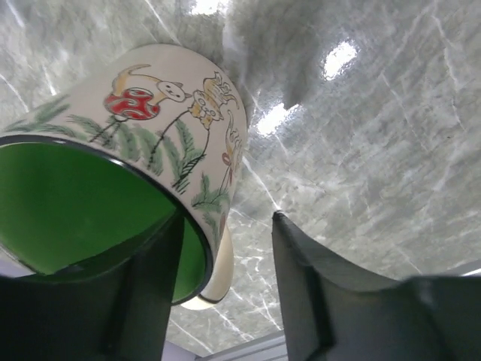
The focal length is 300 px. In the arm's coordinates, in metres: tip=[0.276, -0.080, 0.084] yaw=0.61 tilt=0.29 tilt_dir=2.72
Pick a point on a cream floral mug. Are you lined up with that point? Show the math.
Cream floral mug: at (143, 142)
Spot straight below the gripper: (227, 217)
Offset right in the picture ≈ -0.023 m
Offset up in the picture ≈ 0.055 m
Picture right, in the arm's axes = (cos(yaw), sin(yaw)) = (cos(0.61), sin(0.61)) = (0.820, 0.573)
Picture up, in the arm's axes = (-sin(yaw), cos(yaw)) = (-0.573, 0.820)
Move = offset right × picture right + offset up × picture up = -0.023 × (0.820, 0.573) + 0.055 × (-0.573, 0.820) = (-0.050, 0.032) m
New position = tip + move = (0.276, -0.080) + (-0.050, 0.032) = (0.226, -0.048) m
Length of the move = √((-0.050)² + 0.032²) = 0.059 m
Lined up (within 0.02 m)? 0.059 ≥ 0.02, so no
